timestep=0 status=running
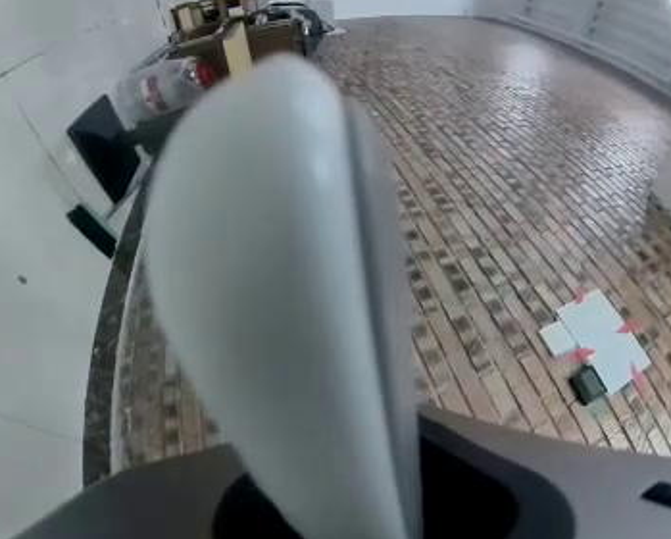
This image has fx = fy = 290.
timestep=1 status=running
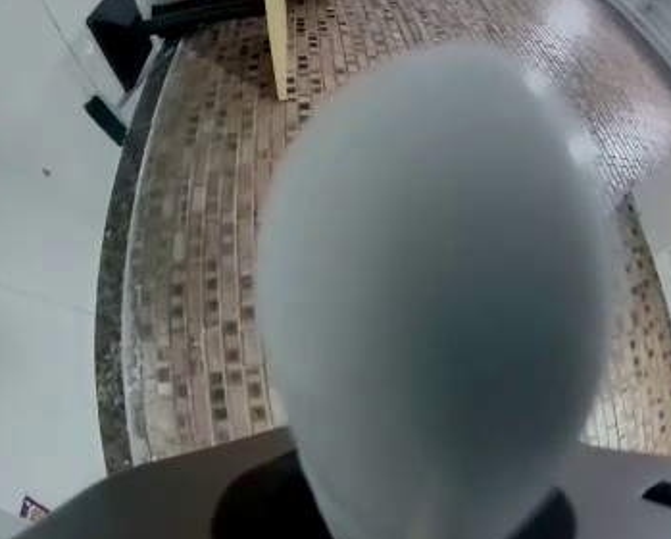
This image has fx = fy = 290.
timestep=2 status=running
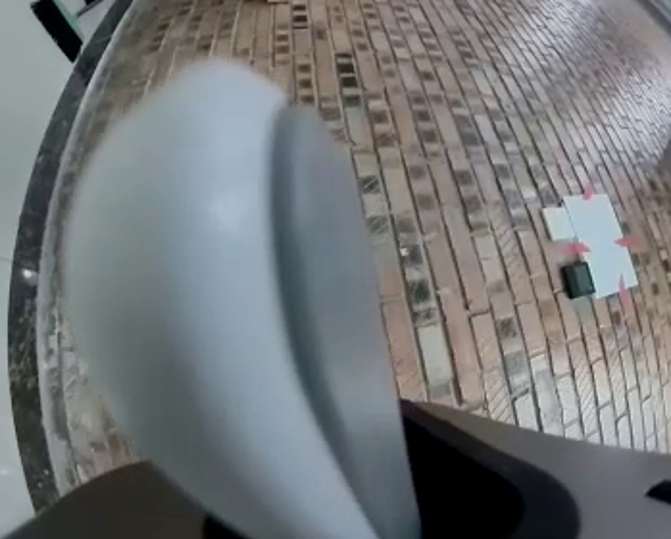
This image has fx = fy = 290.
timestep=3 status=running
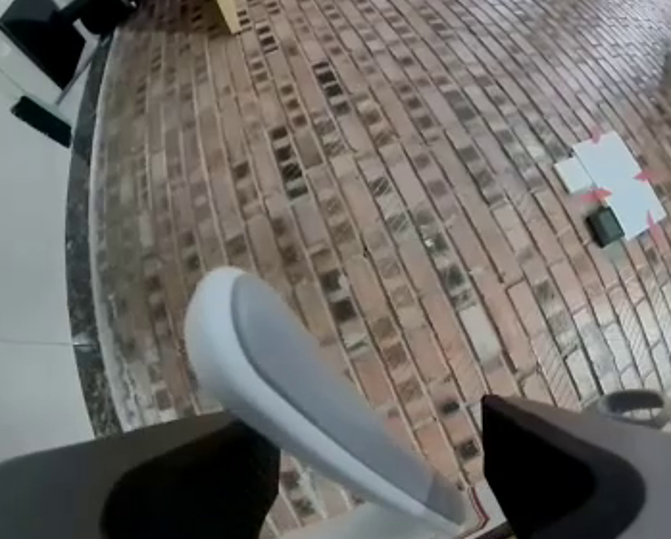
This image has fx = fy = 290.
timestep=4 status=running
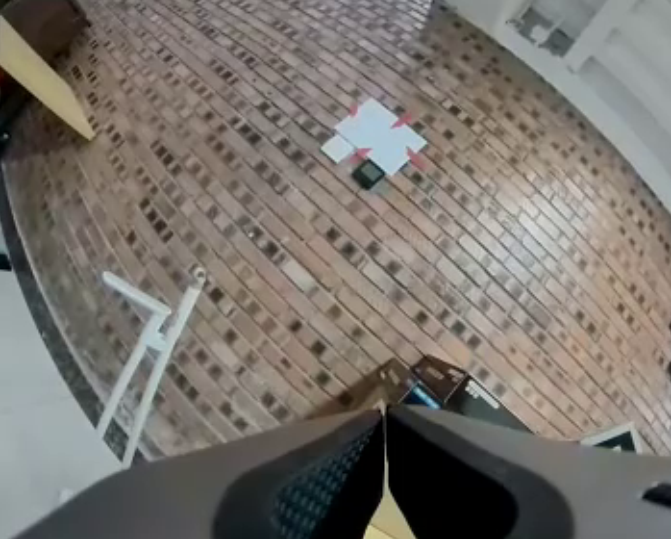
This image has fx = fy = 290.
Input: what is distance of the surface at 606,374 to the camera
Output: 31.6 inches
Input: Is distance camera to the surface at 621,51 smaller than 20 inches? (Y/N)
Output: N
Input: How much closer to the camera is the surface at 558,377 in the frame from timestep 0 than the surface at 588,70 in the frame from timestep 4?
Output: 16.3 inches
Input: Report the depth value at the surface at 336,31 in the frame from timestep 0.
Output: 135.3 inches
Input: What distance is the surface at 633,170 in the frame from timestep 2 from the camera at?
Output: 26.6 inches
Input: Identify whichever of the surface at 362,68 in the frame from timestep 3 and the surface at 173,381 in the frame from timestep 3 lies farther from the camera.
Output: the surface at 362,68 in the frame from timestep 3
